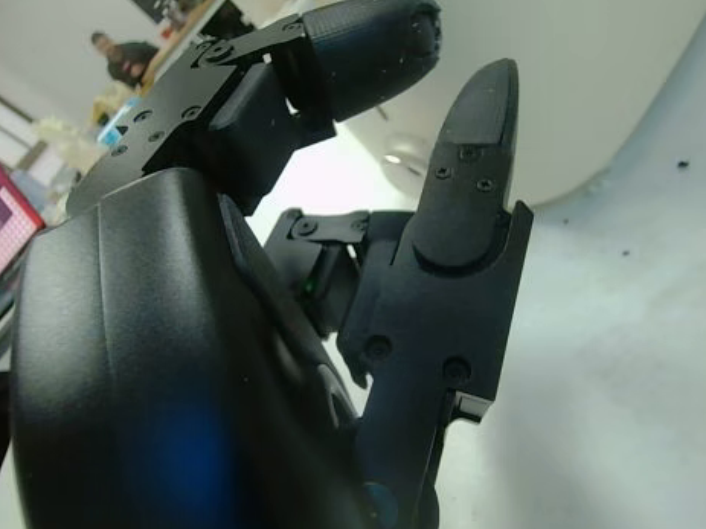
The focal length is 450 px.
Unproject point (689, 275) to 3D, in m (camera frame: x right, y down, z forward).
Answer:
(0.123, 0.004, 0.163)

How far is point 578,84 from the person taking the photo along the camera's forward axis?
7.74 inches

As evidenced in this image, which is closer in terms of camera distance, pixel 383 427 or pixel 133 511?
pixel 133 511

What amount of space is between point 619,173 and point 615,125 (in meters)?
0.02

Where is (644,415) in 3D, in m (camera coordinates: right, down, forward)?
(0.098, 0.051, 0.147)

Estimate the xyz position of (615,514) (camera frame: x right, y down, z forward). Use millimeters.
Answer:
(83, 79, 137)

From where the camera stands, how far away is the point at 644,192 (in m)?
0.19

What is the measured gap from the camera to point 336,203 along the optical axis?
0.37m

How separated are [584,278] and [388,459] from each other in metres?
0.15

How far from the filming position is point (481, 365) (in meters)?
0.07

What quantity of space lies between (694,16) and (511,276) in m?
0.22

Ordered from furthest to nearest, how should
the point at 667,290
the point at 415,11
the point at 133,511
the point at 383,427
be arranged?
the point at 667,290, the point at 415,11, the point at 383,427, the point at 133,511

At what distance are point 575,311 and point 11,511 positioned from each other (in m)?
0.57

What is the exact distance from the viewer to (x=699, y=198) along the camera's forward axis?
0.18 m

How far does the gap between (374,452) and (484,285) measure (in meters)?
0.03

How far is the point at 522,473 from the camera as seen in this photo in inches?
6.39

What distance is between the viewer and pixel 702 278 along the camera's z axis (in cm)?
15.9

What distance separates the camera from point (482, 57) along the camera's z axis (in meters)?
0.18

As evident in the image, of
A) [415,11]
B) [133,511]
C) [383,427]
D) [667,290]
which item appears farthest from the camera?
[667,290]

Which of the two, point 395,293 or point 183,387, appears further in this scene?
point 395,293

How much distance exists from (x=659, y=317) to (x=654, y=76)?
118 millimetres

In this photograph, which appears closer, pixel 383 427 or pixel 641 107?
pixel 383 427

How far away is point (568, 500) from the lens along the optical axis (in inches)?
5.81
